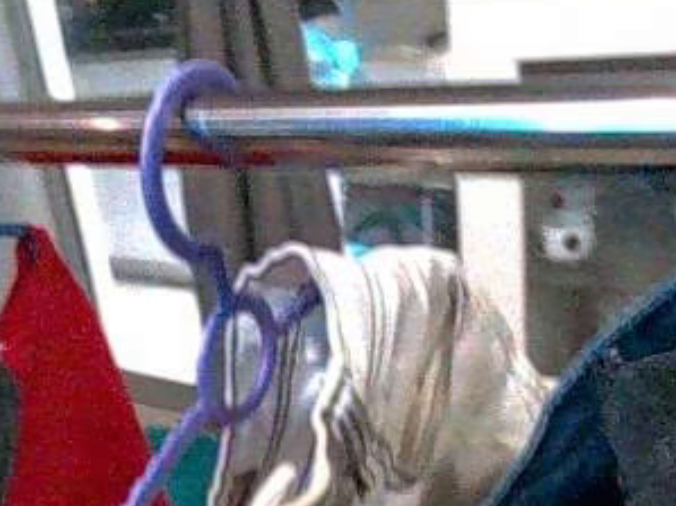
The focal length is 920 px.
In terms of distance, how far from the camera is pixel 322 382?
27.4 cm

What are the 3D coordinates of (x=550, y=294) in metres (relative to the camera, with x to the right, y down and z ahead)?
(0.205, 0.042, 0.911)

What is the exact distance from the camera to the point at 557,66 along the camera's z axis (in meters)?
0.84

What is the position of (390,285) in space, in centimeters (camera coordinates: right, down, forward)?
(1.7, 1.1, 31.0)

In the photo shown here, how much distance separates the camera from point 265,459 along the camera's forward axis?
0.27m

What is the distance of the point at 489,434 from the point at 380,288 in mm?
73

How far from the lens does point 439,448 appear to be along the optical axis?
0.31 meters

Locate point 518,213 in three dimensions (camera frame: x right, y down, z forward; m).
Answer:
(0.162, -0.034, 0.851)

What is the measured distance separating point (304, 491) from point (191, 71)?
117mm

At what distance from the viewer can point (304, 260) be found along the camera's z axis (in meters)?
0.30

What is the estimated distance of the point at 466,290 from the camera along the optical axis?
1.127 feet

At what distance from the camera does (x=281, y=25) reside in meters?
1.20

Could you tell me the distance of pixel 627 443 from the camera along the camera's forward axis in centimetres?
10.0

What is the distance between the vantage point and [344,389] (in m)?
0.28
